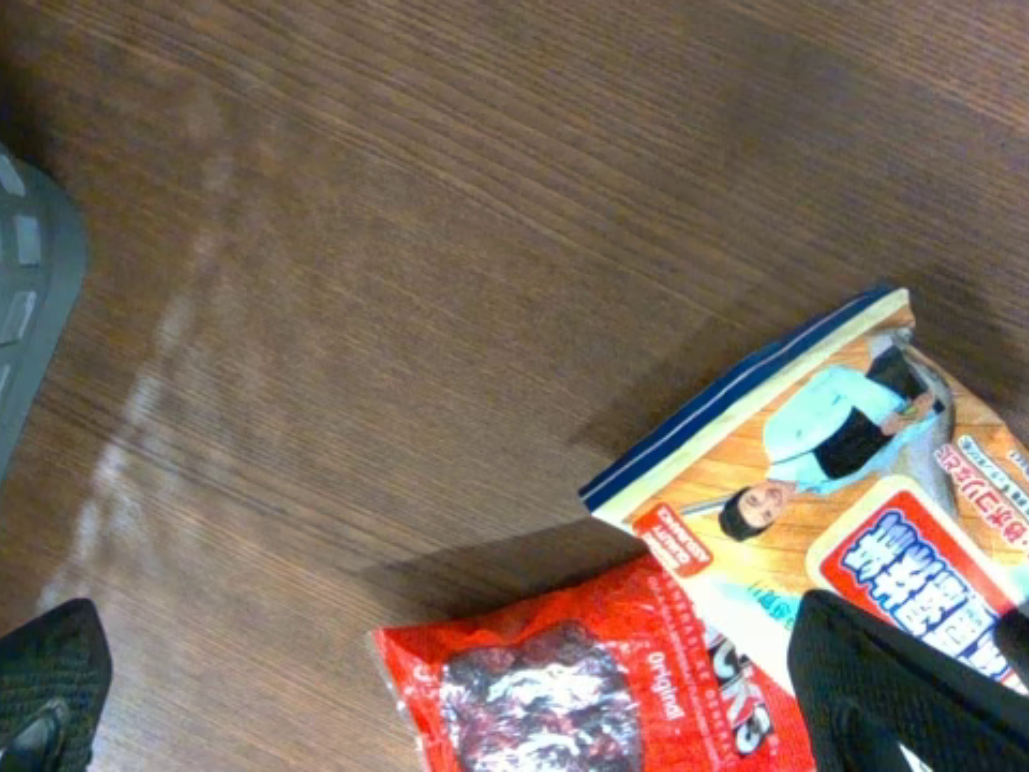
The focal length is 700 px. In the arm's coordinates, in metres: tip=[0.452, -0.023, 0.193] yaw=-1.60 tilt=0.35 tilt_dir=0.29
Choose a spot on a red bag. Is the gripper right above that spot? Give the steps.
Red bag: at (584, 683)
Spot straight below the gripper: (507, 407)
Offset right in the image ≈ 0.034 m
Offset up in the image ≈ -0.106 m
Image right, in the arm's axes = (cos(yaw), sin(yaw)) = (cos(-1.60), sin(-1.60)) = (-0.029, -1.000)
Image up, in the arm's axes = (-sin(yaw), cos(yaw)) = (1.000, -0.029)
Move = offset right × image right + offset up × image up = 0.034 × (-0.029, -1.000) + (-0.106) × (1.000, -0.029) = (-0.107, -0.031) m
Goal = tip + move = (0.452, -0.023) + (-0.107, -0.031) = (0.345, -0.054) m
Length of the move = √((-0.107)² + (-0.031)²) = 0.111 m
Lined up (within 0.02 m)? 0.111 ≥ 0.02, so no
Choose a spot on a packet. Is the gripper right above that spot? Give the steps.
Packet: at (834, 474)
Spot straight below the gripper: (507, 407)
Offset right in the image ≈ 0.120 m
Offset up in the image ≈ -0.016 m
Image right, in the arm's axes = (cos(yaw), sin(yaw)) = (cos(-1.60), sin(-1.60)) = (-0.029, -1.000)
Image up, in the arm's axes = (-sin(yaw), cos(yaw)) = (1.000, -0.029)
Move = offset right × image right + offset up × image up = 0.120 × (-0.029, -1.000) + (-0.016) × (1.000, -0.029) = (-0.019, -0.120) m
Goal = tip + move = (0.452, -0.023) + (-0.019, -0.120) = (0.433, -0.143) m
Length of the move = √((-0.019)² + (-0.120)²) = 0.121 m
Lined up (within 0.02 m)? 0.121 ≥ 0.02, so no
